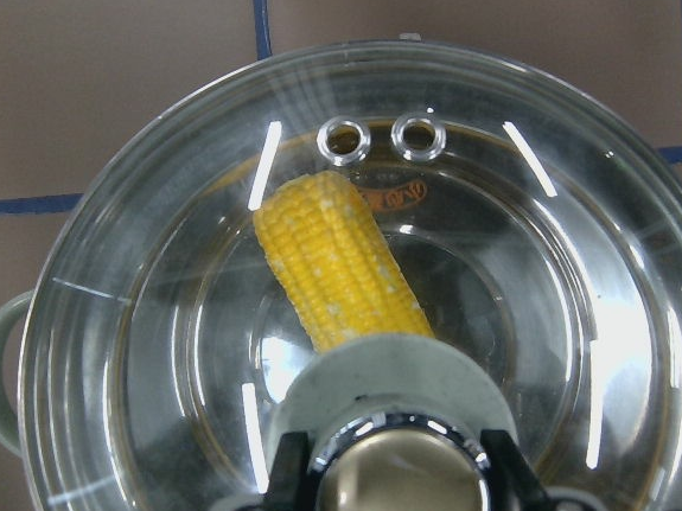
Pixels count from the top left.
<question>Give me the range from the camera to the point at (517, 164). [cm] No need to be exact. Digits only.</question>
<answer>22</answer>
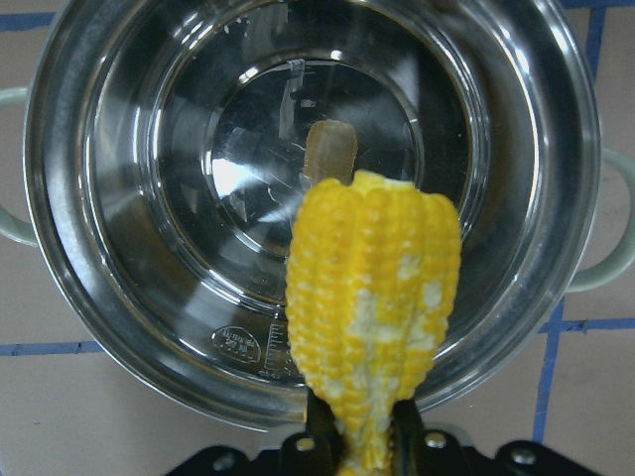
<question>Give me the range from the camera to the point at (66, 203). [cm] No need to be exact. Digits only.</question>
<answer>20</answer>
